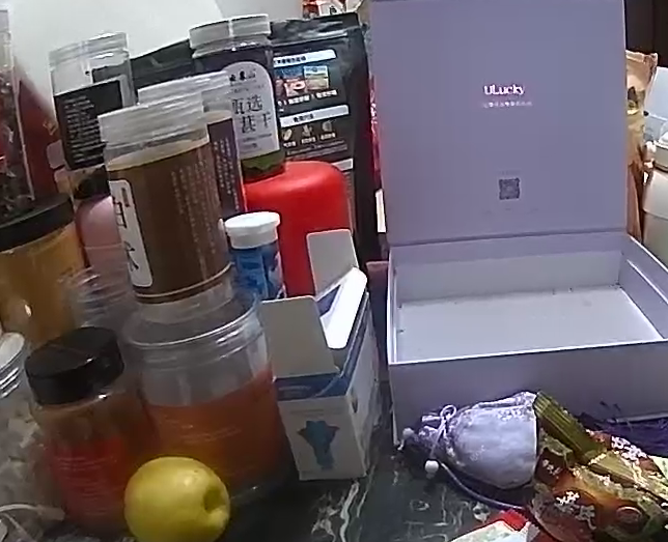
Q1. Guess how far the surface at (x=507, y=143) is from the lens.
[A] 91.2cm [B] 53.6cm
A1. [B] 53.6cm

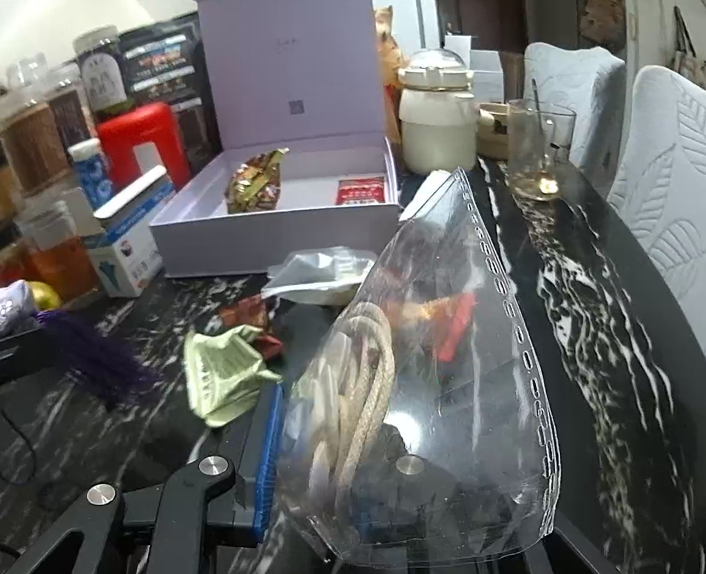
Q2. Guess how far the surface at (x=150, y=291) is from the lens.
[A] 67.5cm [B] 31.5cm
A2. [B] 31.5cm

